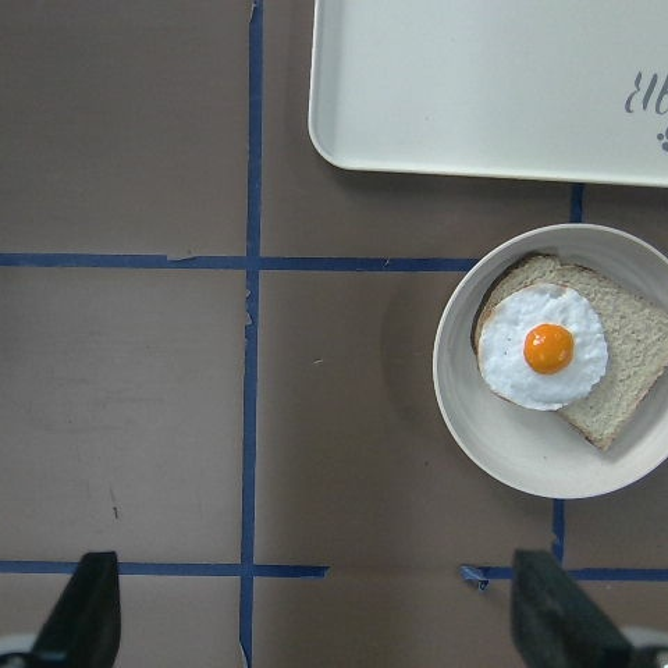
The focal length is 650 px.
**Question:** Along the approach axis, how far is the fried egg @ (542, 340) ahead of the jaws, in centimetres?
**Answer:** 29.9 centimetres

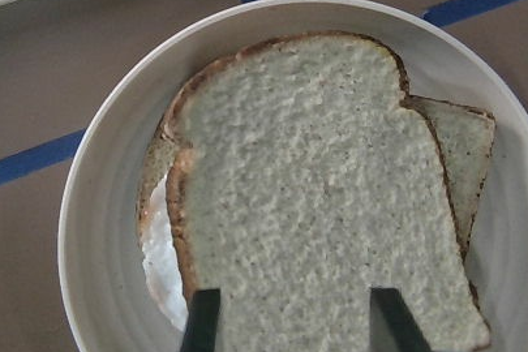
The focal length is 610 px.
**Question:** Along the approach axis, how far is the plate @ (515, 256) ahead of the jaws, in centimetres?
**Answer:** 8.9 centimetres

